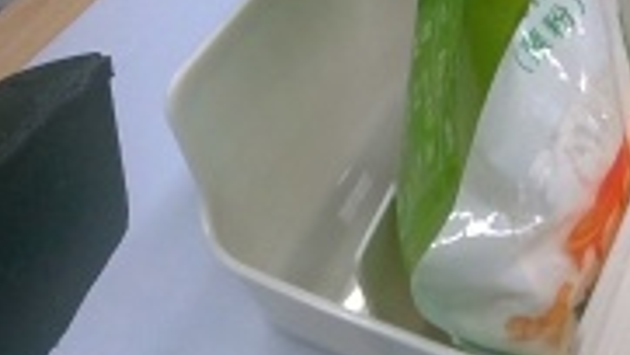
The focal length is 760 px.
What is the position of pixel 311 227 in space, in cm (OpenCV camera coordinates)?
(0.0, 1.8, 27.5)

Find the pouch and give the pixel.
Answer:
[513,60]

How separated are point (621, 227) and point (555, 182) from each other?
0.022m

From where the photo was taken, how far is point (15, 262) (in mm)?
77

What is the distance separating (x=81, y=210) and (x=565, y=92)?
12.8cm

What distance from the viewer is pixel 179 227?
29.4cm

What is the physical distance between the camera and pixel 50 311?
0.272 ft

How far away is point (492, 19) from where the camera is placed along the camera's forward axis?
0.119m

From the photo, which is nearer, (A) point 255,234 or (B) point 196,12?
(A) point 255,234

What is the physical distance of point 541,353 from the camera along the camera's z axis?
0.194m

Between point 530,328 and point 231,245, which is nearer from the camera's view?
point 530,328

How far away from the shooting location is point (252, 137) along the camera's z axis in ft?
0.794

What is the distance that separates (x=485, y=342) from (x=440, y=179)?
0.190 ft

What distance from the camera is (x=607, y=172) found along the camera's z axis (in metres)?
0.188

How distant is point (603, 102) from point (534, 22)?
0.029 meters

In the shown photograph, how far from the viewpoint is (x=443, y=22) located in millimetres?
190

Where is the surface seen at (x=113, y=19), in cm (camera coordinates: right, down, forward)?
(-10.2, -8.1, 39.4)

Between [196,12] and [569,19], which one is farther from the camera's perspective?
[196,12]
